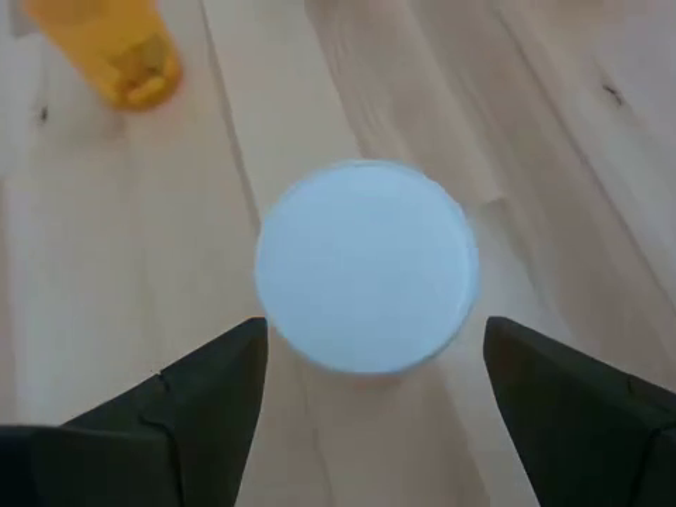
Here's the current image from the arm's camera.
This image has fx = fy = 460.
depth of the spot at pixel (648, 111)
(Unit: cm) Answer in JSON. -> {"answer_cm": 17.4}
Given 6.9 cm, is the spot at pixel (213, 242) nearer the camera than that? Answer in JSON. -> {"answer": false}
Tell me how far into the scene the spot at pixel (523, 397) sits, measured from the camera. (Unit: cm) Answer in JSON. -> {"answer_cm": 8.7}
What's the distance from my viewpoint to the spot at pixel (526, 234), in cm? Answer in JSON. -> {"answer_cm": 15.9}
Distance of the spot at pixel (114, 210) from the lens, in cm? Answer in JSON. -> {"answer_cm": 17.4}
